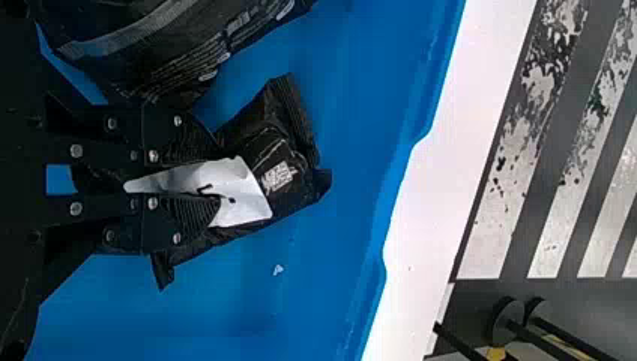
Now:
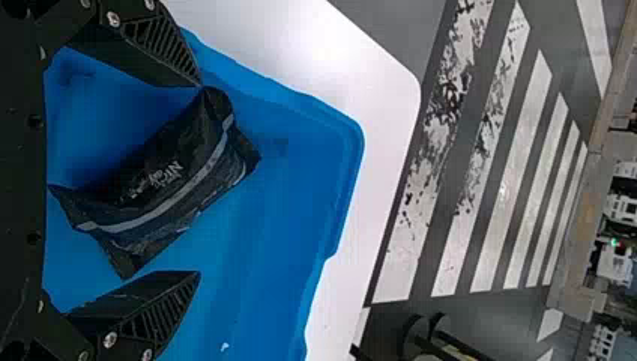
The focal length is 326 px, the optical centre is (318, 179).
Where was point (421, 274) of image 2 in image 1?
[515, 251]
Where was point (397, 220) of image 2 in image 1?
[487, 188]
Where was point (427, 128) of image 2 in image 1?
[525, 80]
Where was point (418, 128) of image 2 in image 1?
[516, 79]
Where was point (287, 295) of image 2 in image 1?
[360, 195]
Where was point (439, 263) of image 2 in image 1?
[538, 241]
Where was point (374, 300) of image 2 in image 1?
[459, 275]
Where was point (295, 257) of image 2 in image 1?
[370, 140]
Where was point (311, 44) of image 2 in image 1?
out of view
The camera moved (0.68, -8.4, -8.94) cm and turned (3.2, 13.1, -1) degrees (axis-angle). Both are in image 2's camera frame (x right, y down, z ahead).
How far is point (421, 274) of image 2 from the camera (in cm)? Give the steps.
In image 1: (515, 251)
Lens distortion: small
Without the rotation = (515, 251) rotated by (-3.2, -13.1, 1) degrees = (425, 265)
Parallax in y = 265 - 274 = -9 px, too small to triangulate
Depth ~ 218.6 cm
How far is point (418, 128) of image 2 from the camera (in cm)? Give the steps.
In image 1: (516, 79)
Lens distortion: small
Without the rotation = (516, 79) rotated by (-3.2, -13.1, 1) degrees = (424, 110)
Parallax in y = 110 - 128 = -18 px
Pixels from centre = 110 - 179 = -69 px
Depth = (focal length * move down - pixels from centre * move ahead) / parallax = (326 * (-8.4) - (-69) * (-8.94)) / (-18) = (-2738.4 - 616.86) / (-18) = -3355.26 / (-18) = 186.4 cm
